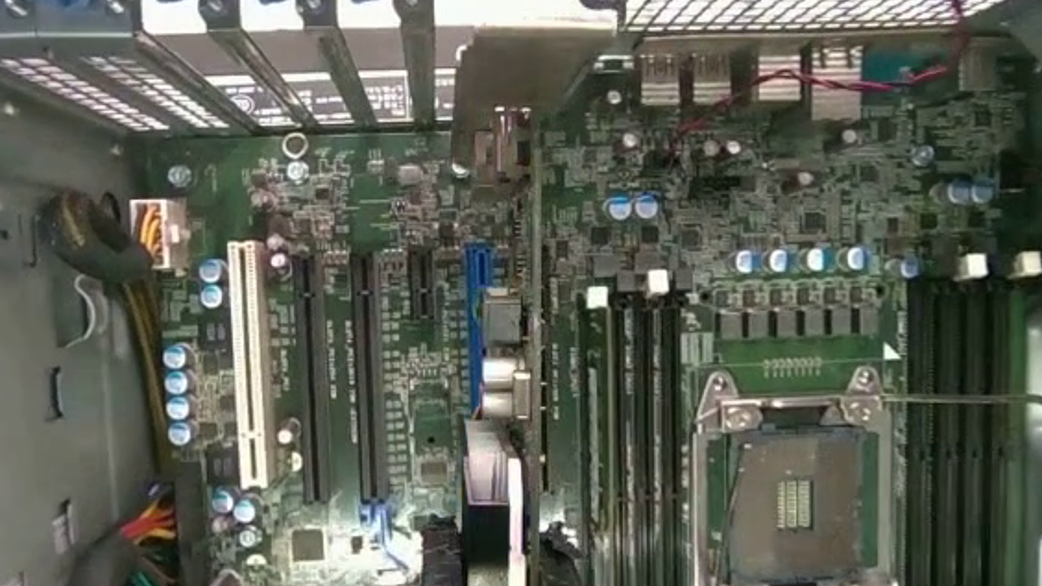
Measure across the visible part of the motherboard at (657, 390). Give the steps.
Real size ≈ 31.4 cm
Edge pixels: (169, 390), (1018, 390)
Size in pixels = 1018 - 169 = 849 px
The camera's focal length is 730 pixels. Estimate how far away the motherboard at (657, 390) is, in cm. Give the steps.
Distance = focal length * real size / size in pixels = 730 * 31.4 / 849 = 27.0 cm
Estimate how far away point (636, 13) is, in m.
0.207
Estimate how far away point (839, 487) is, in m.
0.271
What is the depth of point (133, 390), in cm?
25.2
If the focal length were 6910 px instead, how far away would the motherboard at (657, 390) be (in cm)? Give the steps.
Distance = focal length * real size / size in pixels = 6910 * 31.4 / 849 = 255.6 cm
